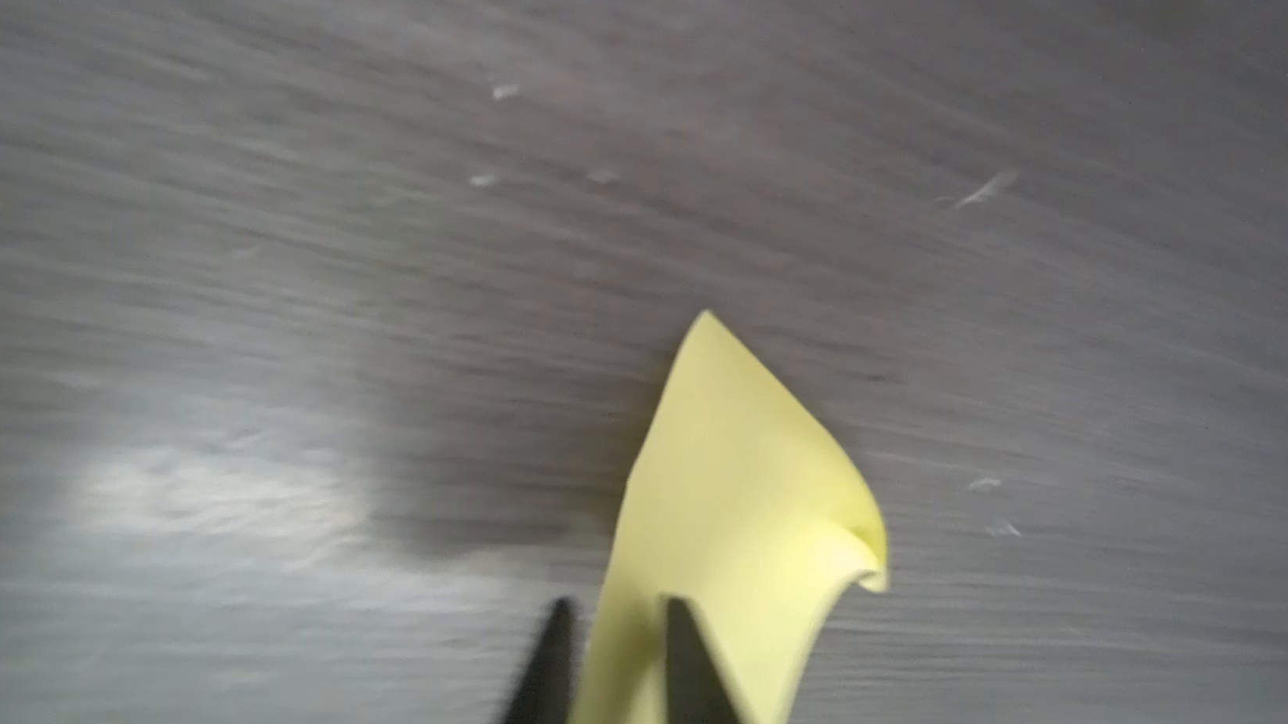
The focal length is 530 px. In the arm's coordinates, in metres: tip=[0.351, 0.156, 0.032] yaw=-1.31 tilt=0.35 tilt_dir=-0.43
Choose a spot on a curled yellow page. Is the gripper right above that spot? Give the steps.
Curled yellow page: pixel (749, 527)
Going straight down, the gripper lands at: (632, 621)
Error right in the image ≈ 0.028 m
Error up in the image ≈ 0.006 m
Image right, in the arm's axes = (cos(yaw), sin(yaw)) = (cos(-1.31), sin(-1.31)) = (0.258, -0.966)
Image up, in the arm's axes = (-sin(yaw), cos(yaw)) = (0.966, 0.258)
Move = error right × image right + error up × image up = 0.028 × (0.258, -0.966) + 0.006 × (0.966, 0.258) = (0.013, -0.025) m
Target = tip + move = (0.351, 0.156) + (0.013, -0.025) = (0.364, 0.131) m
Length of the move = √(0.013² + (-0.025)²) = 0.028 m
Lined up (within 0.02 m)? 0.028 ≥ 0.02, so no
